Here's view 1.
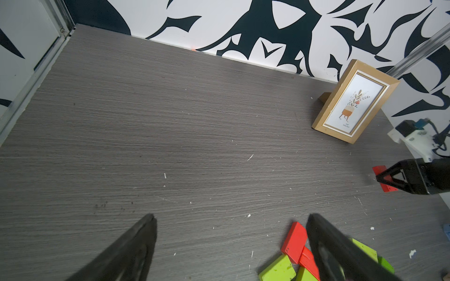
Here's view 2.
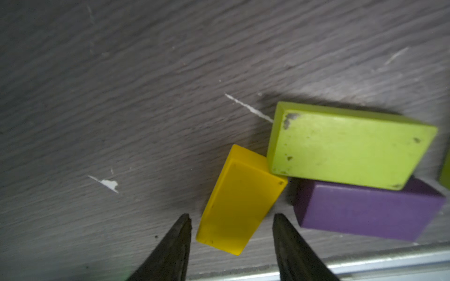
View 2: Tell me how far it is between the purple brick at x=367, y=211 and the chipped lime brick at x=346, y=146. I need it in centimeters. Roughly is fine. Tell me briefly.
Roughly 4 cm.
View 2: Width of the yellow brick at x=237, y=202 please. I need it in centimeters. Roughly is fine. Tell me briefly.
Best guess: 3 cm.
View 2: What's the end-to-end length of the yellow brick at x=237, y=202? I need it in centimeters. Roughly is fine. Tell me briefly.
About 6 cm.
